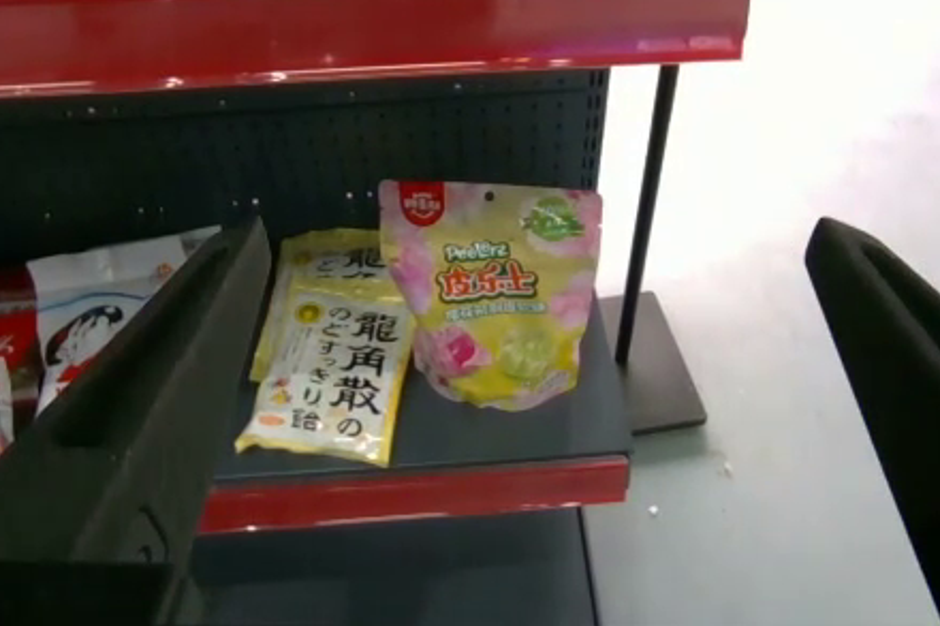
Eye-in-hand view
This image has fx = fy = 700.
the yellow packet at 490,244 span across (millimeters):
152
